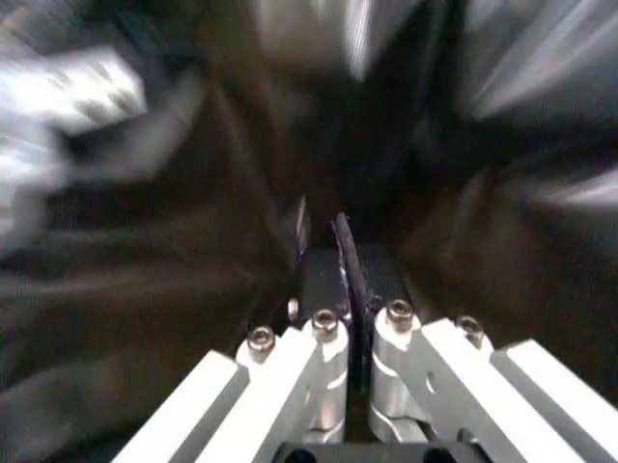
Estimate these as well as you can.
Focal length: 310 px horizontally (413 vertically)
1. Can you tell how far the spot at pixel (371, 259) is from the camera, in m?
Maybe 0.113 m.
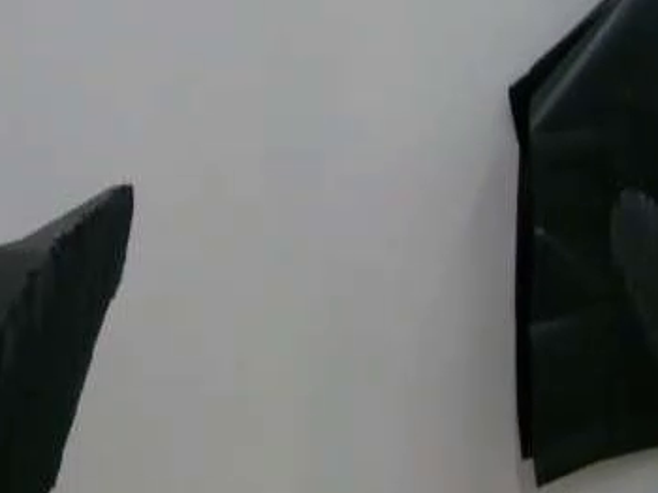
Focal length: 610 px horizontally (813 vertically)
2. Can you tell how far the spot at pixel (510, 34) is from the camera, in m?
Maybe 0.519 m.
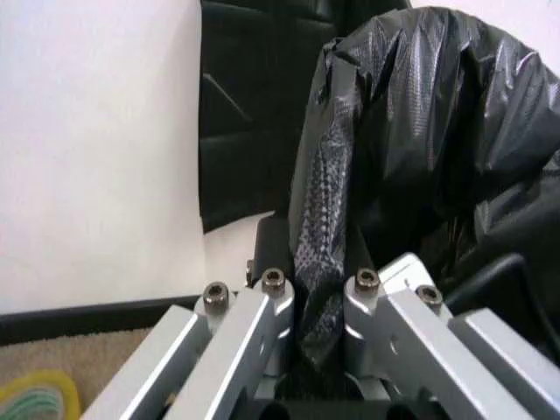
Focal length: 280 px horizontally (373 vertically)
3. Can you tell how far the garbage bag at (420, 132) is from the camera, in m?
Maybe 0.136 m.
